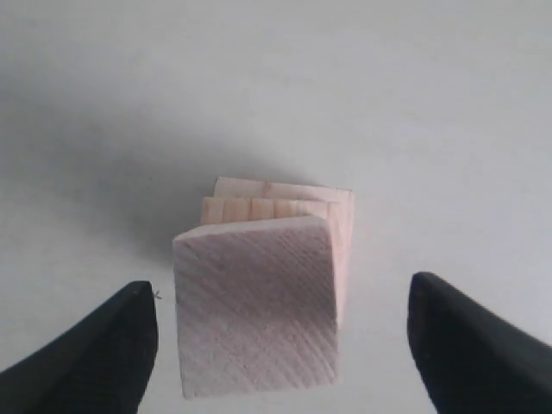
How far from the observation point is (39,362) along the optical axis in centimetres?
7.9

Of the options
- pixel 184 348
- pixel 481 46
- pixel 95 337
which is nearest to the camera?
pixel 95 337

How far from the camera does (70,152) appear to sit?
0.318 meters

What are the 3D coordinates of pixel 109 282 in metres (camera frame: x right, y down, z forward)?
(-0.123, 0.068, 0.316)

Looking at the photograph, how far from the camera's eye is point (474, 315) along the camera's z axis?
0.296 feet

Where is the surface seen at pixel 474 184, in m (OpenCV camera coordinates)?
(0.145, -0.005, 0.310)

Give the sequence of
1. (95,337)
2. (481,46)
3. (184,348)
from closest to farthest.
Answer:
(95,337), (184,348), (481,46)

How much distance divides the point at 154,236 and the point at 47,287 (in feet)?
0.287

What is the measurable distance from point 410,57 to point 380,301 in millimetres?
179

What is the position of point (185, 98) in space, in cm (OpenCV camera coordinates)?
(-6.6, -6.8, 31.6)

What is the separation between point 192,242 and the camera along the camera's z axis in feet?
0.408

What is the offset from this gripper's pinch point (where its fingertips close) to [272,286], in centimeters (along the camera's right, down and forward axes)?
(-0.2, -0.6, 0.4)

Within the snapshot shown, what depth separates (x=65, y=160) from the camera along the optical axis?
31.8 centimetres

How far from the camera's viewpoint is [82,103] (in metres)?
0.318

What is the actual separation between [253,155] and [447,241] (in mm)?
155

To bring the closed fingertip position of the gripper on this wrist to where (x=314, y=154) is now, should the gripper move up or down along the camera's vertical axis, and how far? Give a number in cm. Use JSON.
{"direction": "up", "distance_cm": 6.0}

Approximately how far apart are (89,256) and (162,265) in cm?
5.5

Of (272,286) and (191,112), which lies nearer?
(272,286)

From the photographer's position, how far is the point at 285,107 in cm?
31.4

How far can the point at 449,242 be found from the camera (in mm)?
311

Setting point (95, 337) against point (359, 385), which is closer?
point (95, 337)

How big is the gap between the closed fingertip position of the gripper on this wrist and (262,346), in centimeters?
1.3

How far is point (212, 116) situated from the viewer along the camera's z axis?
31.5cm

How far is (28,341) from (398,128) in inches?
12.39

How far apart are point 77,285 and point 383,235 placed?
0.751ft

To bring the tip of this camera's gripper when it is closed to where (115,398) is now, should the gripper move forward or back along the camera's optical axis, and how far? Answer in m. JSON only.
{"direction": "back", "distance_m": 0.045}
